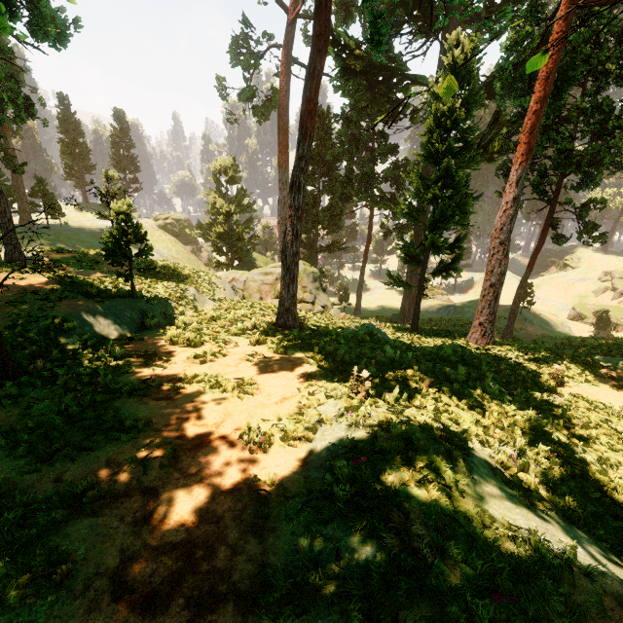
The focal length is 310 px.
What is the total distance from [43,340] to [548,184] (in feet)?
92.9

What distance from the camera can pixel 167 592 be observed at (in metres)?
3.35

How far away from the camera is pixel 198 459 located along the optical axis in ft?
17.3

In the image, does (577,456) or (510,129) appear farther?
(510,129)

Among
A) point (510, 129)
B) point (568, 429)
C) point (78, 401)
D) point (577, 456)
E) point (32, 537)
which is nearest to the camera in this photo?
point (32, 537)

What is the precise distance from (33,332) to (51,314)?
108 cm

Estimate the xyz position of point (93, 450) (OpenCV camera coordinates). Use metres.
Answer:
(-3.72, 2.37, 5.32)

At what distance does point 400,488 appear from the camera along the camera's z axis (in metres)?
3.93

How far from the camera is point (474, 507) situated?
373 centimetres

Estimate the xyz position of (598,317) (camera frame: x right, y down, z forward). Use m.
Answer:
(36.99, 0.82, 40.19)

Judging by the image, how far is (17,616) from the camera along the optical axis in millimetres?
3039

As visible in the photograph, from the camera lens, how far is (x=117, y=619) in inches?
122

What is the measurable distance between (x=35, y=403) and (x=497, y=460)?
8838mm

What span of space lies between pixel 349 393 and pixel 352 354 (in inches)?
132

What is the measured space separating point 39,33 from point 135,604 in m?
23.0

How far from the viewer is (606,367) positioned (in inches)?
543

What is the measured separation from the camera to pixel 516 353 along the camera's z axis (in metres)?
15.2

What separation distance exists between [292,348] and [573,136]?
22432 mm

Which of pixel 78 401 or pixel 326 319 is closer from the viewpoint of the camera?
pixel 78 401

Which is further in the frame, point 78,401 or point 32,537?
point 78,401

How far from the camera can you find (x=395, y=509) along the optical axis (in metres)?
3.55

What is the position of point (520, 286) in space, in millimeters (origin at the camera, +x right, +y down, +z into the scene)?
(17365, -2064, 25906)

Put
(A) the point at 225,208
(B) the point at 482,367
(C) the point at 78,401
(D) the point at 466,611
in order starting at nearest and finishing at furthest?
(D) the point at 466,611 < (C) the point at 78,401 < (B) the point at 482,367 < (A) the point at 225,208
